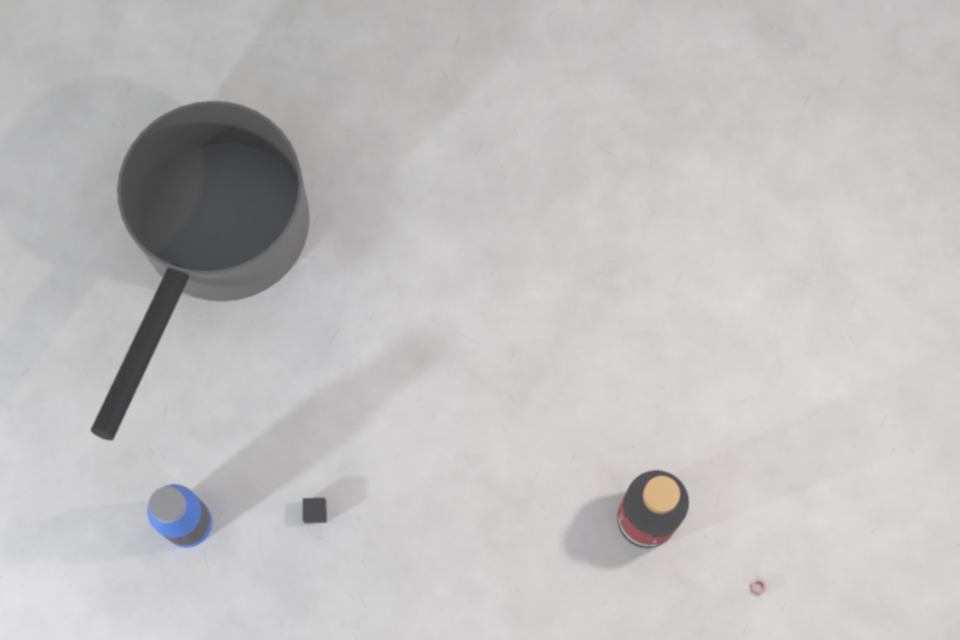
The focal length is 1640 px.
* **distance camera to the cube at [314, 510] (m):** 1.50
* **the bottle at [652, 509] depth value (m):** 1.40
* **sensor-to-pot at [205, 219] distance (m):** 1.60
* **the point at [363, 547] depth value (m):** 1.52
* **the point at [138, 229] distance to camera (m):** 1.57
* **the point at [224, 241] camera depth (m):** 1.59
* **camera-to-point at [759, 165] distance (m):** 1.62
